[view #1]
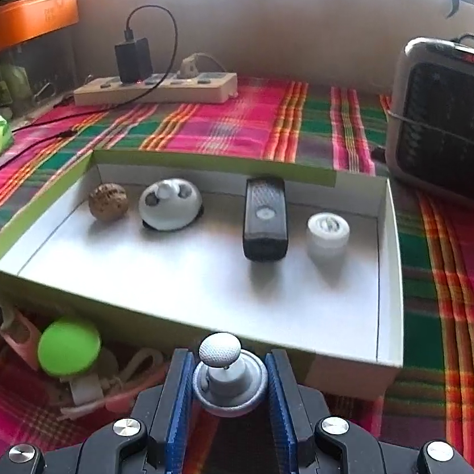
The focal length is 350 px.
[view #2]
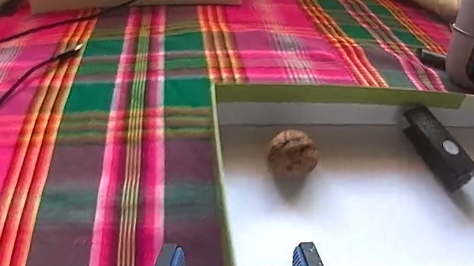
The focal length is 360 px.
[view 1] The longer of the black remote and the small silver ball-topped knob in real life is the black remote.
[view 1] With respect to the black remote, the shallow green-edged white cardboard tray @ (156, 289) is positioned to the left in the frame.
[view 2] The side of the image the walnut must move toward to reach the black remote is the right.
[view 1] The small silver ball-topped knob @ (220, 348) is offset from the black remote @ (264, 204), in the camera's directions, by 2.6 centimeters to the left, 6.5 centimeters down and 12.0 centimeters back.
